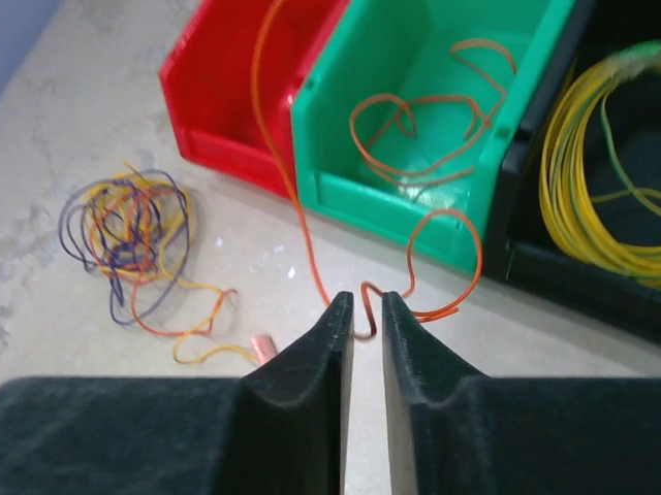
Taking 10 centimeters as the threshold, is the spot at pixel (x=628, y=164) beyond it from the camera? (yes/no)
Yes

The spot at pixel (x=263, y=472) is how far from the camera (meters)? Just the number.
0.045

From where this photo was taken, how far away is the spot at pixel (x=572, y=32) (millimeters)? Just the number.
197

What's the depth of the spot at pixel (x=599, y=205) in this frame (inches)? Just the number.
9.4

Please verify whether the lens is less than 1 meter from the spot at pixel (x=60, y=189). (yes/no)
Yes

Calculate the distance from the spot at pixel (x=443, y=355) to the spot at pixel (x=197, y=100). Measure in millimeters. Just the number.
305

